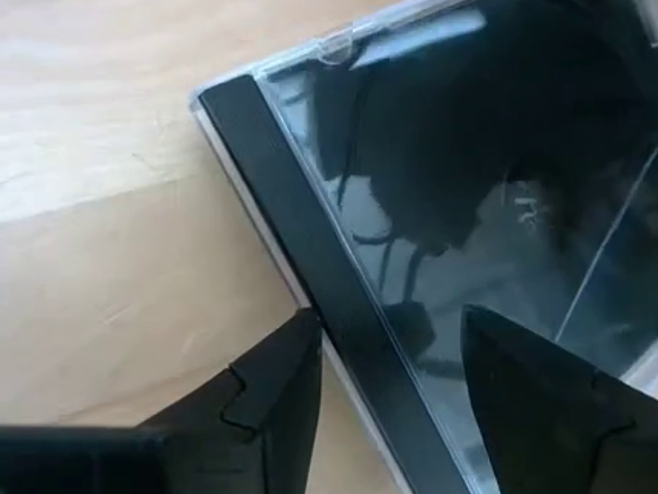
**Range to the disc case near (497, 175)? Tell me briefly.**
About 5.1 inches.

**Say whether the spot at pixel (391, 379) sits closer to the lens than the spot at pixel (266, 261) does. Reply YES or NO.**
YES.

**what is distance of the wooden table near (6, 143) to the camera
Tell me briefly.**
I'd estimate 4.8 inches.

